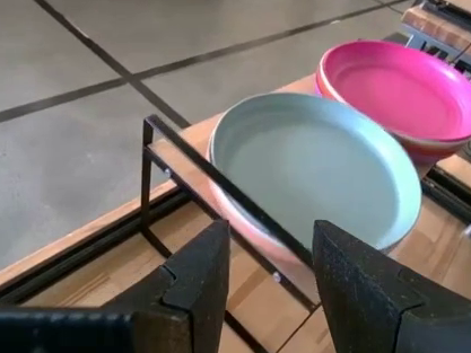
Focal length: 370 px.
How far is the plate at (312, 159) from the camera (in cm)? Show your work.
Actual span ≈ 17.8 cm
Edge pixels: (245, 100), (400, 238)
Apparent span = sqrt((400 - 245)^2 + (238 - 100)^2) = 208 px
Depth = focal length * actual span / apparent span = 370 * 17.8 / 208 = 31.7 cm
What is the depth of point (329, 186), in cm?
32.9
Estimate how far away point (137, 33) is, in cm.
259.1
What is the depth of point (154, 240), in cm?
43.3
